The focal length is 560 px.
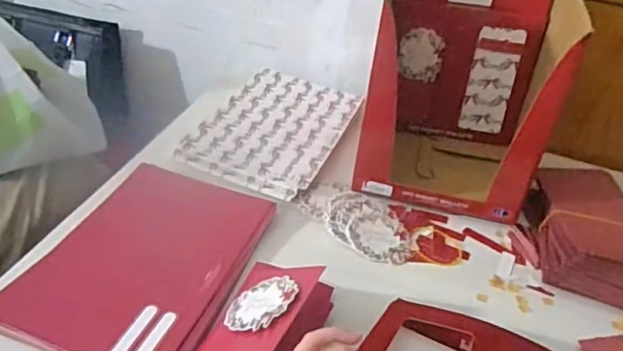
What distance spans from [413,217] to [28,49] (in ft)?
1.90

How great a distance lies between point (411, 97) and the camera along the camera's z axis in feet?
2.77

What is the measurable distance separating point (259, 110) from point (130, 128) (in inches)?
12.36

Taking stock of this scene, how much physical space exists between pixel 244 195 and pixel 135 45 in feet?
1.56

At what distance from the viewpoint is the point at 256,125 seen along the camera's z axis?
0.78m

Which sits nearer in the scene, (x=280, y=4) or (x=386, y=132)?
(x=386, y=132)

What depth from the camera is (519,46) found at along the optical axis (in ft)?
2.48

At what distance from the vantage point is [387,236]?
0.64 metres

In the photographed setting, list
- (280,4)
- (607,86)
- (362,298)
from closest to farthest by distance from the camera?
1. (362,298)
2. (607,86)
3. (280,4)

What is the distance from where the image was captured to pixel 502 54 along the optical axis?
0.76m

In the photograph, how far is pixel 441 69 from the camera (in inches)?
32.23

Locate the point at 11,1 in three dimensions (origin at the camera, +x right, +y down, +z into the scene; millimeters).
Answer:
(-550, -319, 1021)

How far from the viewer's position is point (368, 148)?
673mm

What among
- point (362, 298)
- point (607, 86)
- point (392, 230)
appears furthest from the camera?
point (607, 86)

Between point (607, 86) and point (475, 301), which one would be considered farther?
point (607, 86)

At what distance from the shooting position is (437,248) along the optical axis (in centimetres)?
64.2

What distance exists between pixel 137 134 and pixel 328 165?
43.9 cm

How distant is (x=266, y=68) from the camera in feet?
3.11

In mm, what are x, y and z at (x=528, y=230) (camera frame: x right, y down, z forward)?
(260, 67, 687)

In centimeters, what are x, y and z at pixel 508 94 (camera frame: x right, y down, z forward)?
(26.8, -11.0, 78.3)

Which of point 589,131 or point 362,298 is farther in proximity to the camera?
point 589,131

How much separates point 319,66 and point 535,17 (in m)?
0.33

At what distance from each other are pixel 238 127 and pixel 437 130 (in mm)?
298
